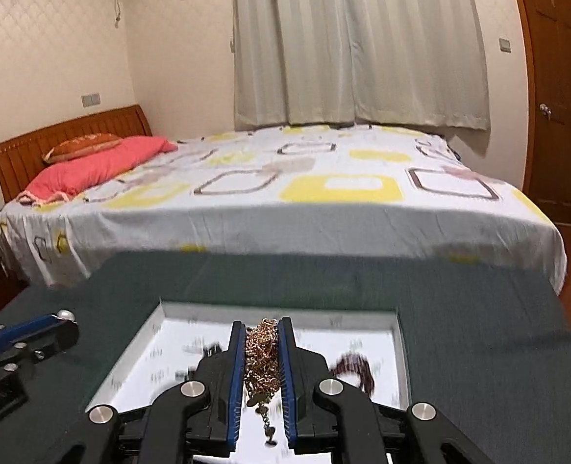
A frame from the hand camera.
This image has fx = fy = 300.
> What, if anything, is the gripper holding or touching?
It is holding a brownish, bumpy bundle of strands between its fingers.
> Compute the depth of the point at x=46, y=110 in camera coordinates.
1308 millimeters
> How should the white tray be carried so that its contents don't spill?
Keep it level
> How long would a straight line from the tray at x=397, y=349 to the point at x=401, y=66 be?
1754 millimeters
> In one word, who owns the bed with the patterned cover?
Unknown
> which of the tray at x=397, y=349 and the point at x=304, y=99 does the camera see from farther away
the point at x=304, y=99
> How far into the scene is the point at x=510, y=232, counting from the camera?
474 millimeters
